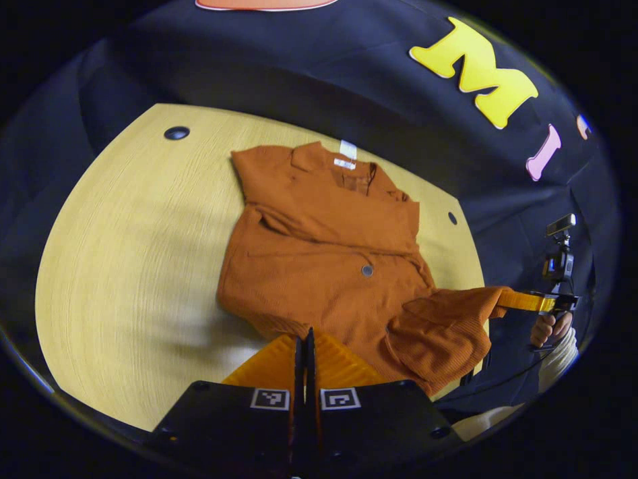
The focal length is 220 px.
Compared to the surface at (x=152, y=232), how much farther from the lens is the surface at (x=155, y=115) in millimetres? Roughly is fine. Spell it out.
Forty-eight millimetres
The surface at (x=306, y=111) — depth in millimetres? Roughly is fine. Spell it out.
Three hundred fifty-two millimetres
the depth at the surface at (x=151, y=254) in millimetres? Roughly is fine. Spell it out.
Two hundred twenty-nine millimetres
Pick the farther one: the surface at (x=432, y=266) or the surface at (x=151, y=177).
The surface at (x=432, y=266)
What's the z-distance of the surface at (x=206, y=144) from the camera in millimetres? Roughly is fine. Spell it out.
Three hundred twenty-nine millimetres
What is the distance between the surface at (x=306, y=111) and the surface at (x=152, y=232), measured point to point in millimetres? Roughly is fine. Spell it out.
Three hundred sixty-four millimetres
